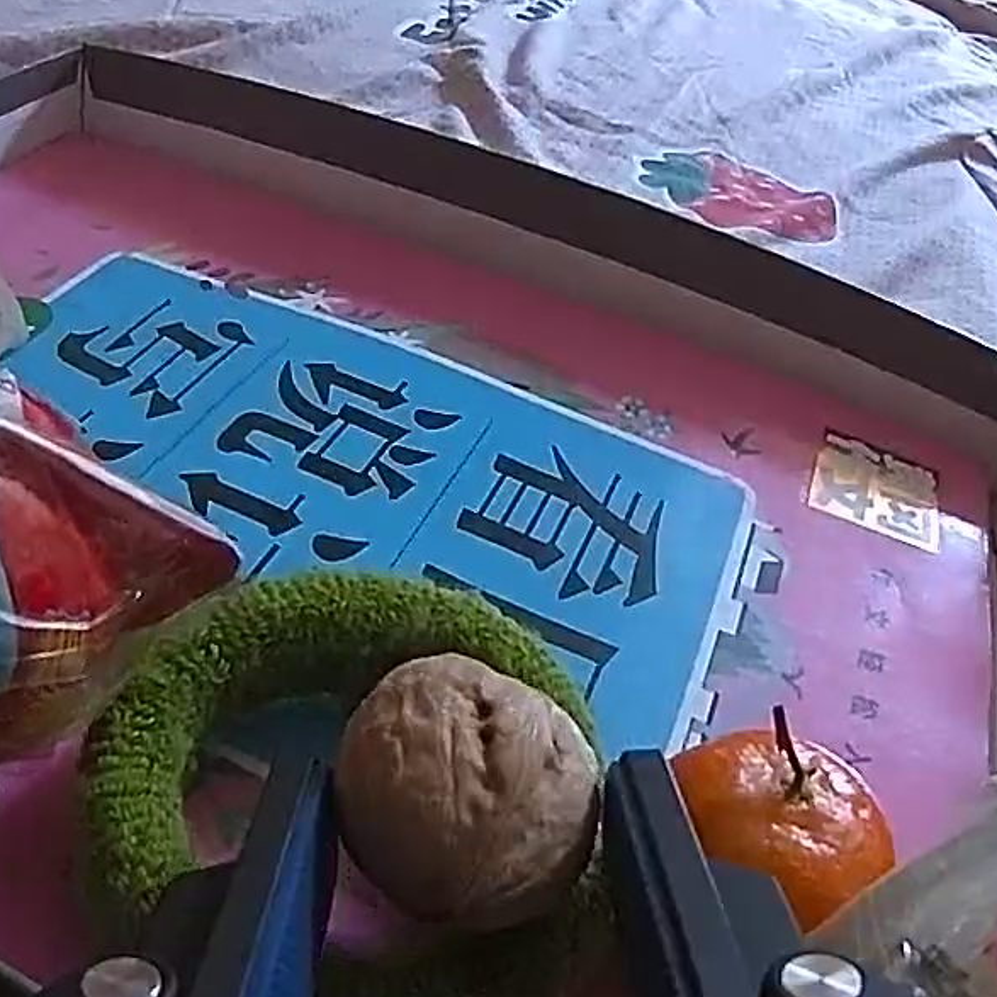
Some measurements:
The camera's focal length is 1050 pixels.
width (the brown walnut near (471, 807)): 31 millimeters.
the tangerine near (785, 816) depth from viewpoint: 125 millimeters.
Euclidean distance the tangerine near (785, 816) to the brown walnut near (471, 807): 44 millimeters.
